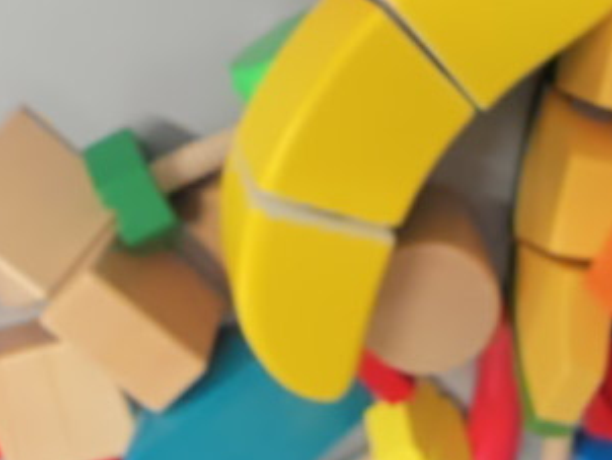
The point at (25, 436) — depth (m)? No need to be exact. 0.35 metres
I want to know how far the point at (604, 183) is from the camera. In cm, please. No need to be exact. 27 centimetres
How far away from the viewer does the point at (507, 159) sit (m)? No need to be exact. 0.32 metres
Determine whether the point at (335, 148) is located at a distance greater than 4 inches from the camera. yep
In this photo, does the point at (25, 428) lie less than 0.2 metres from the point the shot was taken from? nope
